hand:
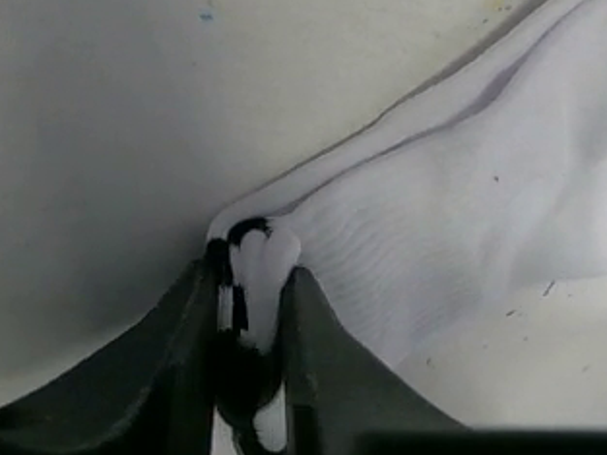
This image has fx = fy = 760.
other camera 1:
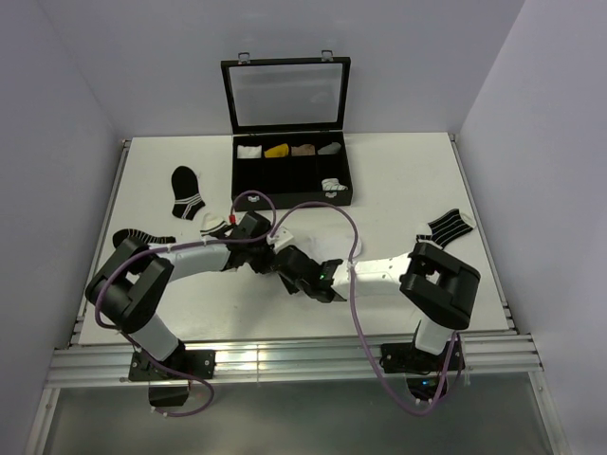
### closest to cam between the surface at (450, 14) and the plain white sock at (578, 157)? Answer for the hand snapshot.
the surface at (450, 14)

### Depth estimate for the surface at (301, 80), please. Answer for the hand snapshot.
0.138 m

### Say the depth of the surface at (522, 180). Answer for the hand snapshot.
0.178 m

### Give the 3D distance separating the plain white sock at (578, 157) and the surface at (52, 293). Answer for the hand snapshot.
0.124 m

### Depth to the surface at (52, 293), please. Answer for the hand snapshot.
0.137 m

